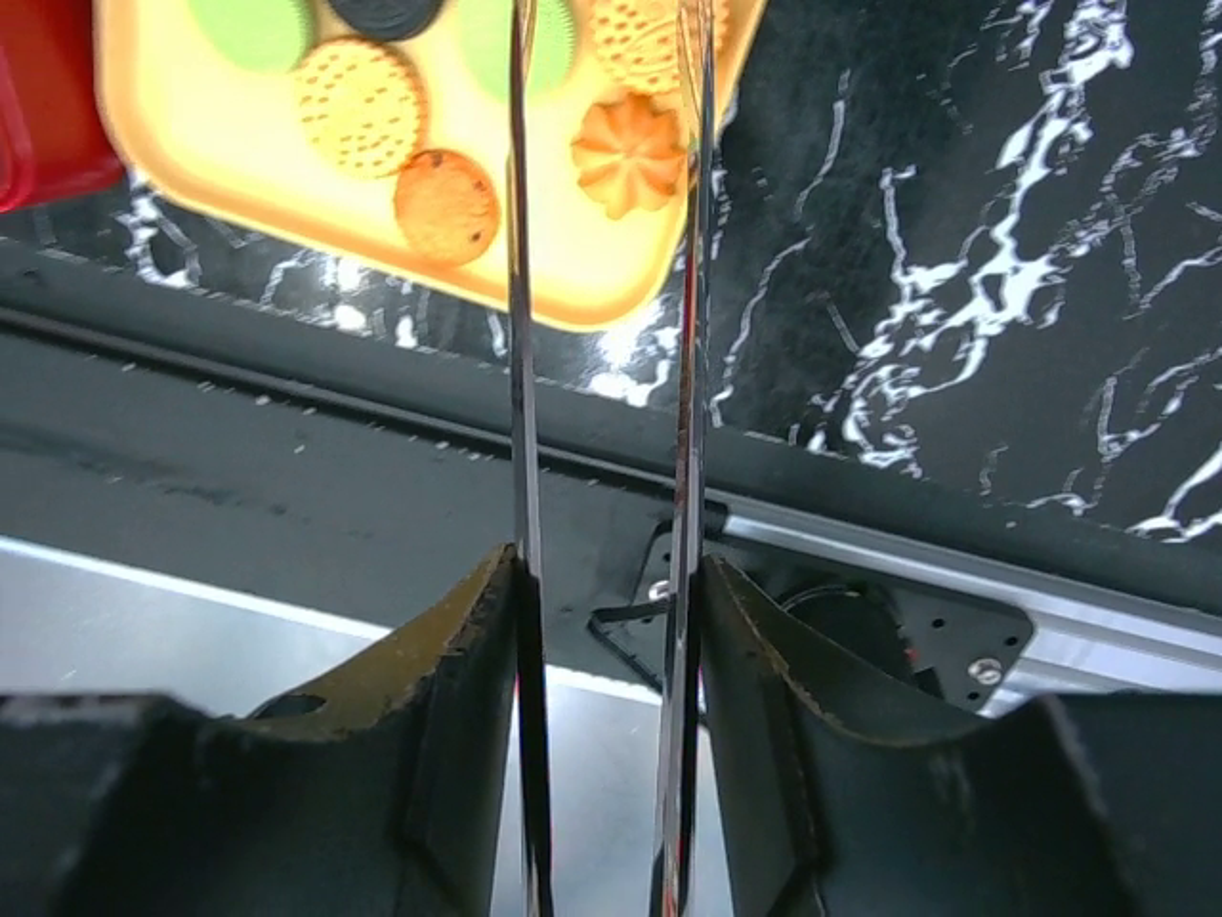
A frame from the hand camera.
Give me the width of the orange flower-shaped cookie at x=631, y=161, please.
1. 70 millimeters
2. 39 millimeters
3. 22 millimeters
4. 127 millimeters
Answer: 2
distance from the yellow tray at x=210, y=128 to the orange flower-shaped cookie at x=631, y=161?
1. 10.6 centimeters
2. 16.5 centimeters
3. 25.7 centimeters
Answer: 2
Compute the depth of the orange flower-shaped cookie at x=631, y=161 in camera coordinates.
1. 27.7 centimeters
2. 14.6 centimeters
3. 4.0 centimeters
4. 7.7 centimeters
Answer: 1
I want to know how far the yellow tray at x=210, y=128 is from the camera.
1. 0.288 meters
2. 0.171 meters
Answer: 1
